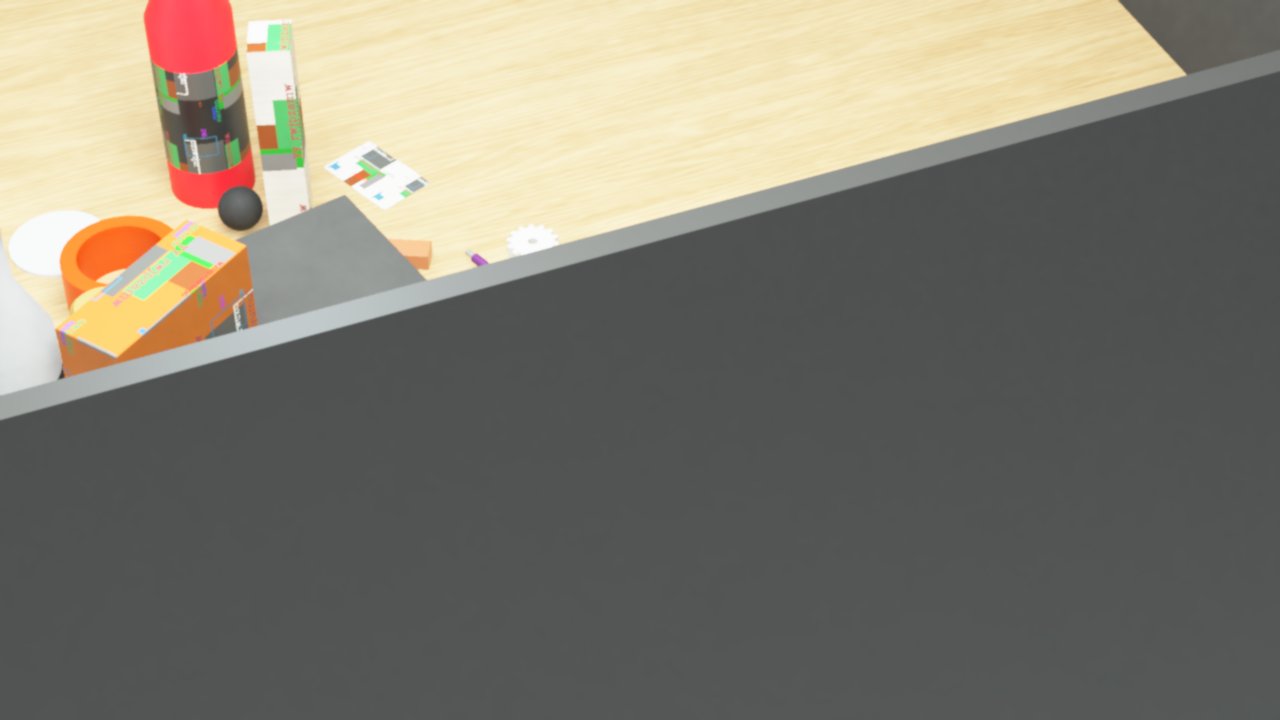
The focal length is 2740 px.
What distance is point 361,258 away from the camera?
226.1cm

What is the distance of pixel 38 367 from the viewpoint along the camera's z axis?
2.040 m

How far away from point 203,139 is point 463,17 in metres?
0.365

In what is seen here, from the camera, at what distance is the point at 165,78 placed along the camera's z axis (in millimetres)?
2361

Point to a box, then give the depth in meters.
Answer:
(279, 118), 2.337 meters

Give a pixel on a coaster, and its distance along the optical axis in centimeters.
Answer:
(45, 241), 241.4 centimeters

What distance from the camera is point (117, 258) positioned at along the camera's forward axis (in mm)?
2381

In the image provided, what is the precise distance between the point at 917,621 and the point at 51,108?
1.030 meters

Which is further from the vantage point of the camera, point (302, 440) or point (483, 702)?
point (483, 702)

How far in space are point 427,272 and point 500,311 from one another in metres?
0.745

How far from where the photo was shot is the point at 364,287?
2234mm

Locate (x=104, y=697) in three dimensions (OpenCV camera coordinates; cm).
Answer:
(-33.7, 21.2, 172.6)

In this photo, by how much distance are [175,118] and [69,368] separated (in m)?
0.409

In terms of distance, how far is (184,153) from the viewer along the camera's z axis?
2411 mm

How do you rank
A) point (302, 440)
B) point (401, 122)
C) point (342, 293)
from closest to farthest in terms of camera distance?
point (302, 440) < point (342, 293) < point (401, 122)

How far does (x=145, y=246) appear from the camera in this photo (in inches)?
93.39

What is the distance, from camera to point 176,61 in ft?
7.683

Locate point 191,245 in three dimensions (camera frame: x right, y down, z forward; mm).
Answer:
(-341, -87, 2085)

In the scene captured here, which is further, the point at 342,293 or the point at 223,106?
the point at 223,106
